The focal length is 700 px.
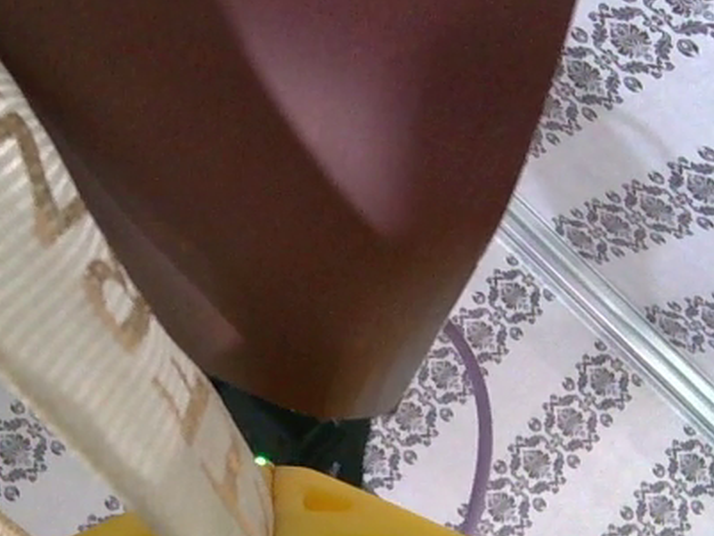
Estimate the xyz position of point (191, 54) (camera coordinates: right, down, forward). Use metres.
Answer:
(-0.018, -0.023, 0.073)

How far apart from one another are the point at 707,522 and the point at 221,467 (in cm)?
89.1

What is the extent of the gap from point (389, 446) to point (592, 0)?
0.461 m

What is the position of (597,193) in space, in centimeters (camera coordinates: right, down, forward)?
(22.8, -7.2, 70.1)

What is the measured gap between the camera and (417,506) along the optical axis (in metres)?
0.746

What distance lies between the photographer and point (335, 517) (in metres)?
0.076

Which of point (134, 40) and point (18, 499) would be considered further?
point (18, 499)

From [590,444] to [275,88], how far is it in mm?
800

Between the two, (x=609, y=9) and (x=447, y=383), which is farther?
(x=447, y=383)

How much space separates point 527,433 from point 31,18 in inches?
30.71

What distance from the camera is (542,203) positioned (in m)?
0.773

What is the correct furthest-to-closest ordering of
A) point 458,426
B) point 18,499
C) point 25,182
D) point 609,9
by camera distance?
point 458,426 > point 18,499 > point 609,9 > point 25,182

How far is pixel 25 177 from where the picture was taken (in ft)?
0.165

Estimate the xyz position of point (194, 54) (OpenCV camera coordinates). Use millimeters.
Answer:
(-17, -23, 73)

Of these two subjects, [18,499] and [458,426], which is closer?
[18,499]

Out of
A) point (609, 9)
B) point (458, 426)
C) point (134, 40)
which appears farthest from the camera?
point (458, 426)

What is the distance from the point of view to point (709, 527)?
32.24 inches

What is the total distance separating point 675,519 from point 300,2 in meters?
0.869

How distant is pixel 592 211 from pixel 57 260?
0.721m

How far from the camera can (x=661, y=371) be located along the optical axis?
2.663 feet

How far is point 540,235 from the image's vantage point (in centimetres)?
80.1

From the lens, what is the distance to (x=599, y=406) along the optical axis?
2.666 ft

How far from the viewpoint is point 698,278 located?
0.695 meters
